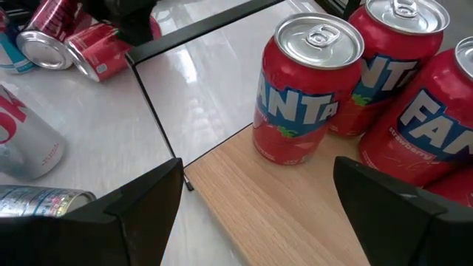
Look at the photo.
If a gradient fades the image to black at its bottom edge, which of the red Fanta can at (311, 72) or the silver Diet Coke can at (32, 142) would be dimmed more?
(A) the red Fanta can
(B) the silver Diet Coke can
(B) the silver Diet Coke can
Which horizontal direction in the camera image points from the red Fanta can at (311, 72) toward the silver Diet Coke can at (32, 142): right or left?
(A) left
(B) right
(A) left
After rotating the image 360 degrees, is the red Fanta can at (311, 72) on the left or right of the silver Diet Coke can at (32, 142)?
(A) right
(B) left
(A) right
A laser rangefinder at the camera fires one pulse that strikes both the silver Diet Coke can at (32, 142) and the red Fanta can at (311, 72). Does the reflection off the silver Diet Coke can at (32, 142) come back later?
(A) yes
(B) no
(A) yes
